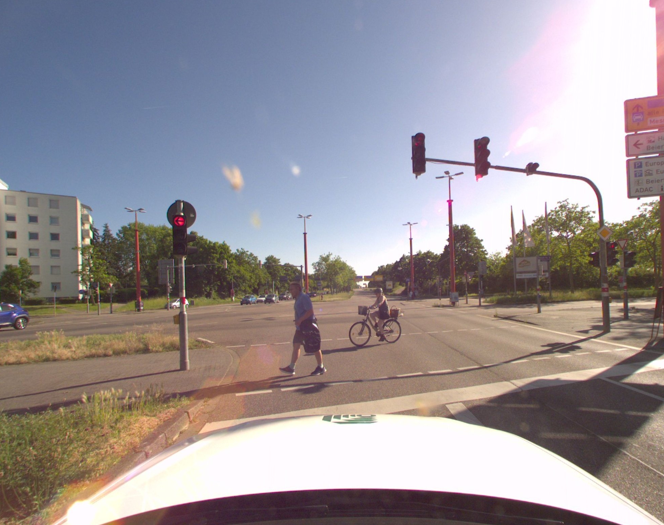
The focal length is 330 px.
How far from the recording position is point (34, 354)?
8.71 metres

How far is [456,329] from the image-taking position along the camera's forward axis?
1232cm

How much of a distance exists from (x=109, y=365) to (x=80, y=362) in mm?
1333

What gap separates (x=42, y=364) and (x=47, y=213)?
6514 centimetres

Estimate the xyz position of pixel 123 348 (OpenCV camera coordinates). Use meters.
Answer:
(-5.89, 2.43, 9.41)

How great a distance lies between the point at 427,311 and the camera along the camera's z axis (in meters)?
22.5

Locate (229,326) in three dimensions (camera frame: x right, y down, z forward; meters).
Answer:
(-4.92, 3.08, 15.91)

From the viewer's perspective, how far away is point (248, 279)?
78596 mm

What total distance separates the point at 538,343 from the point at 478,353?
262 centimetres

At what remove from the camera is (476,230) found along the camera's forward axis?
2550 inches

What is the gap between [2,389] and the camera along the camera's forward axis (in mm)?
5902

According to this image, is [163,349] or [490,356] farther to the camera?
[163,349]

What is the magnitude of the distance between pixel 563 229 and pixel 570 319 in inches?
955

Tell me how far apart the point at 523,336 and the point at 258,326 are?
11.1 m

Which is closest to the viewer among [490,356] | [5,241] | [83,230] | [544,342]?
[490,356]

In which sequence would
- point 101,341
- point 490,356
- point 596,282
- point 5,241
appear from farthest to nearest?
1. point 596,282
2. point 5,241
3. point 101,341
4. point 490,356

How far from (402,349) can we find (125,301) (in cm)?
6405

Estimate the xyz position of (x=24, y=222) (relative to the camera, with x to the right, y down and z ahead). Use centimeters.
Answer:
(-5002, -627, 5652)

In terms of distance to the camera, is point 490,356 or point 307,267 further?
point 307,267

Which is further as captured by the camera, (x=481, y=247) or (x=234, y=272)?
(x=234, y=272)

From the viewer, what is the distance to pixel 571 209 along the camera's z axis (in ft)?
115

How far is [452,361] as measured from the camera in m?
6.82

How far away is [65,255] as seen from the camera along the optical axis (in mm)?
58414
